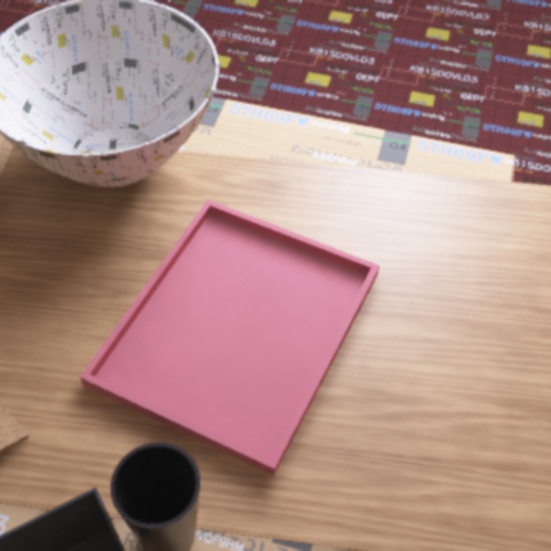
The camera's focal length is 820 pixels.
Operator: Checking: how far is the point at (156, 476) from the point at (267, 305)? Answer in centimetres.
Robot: about 23 cm
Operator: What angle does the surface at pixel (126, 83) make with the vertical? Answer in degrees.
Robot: about 36 degrees
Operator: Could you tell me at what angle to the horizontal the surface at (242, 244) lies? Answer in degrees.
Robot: about 0 degrees
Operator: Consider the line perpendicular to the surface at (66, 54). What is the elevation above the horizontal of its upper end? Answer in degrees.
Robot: about 29 degrees
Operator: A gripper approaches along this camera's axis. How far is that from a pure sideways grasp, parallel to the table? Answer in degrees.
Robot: about 54 degrees
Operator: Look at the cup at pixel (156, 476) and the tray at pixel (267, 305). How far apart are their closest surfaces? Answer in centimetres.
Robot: about 6 cm
